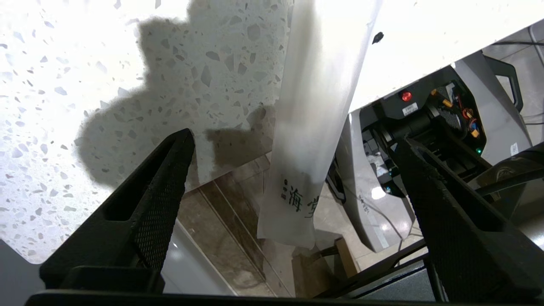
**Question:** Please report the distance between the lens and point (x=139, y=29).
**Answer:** Maybe 0.109m.

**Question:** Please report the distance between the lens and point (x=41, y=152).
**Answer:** Maybe 0.129m.

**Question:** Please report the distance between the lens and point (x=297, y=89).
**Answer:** Maybe 0.106m.

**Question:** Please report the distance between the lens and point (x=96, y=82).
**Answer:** Maybe 0.117m.

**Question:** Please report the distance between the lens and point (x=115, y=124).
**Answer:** Maybe 0.124m.

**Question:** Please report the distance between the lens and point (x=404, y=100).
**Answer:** Maybe 0.734m.

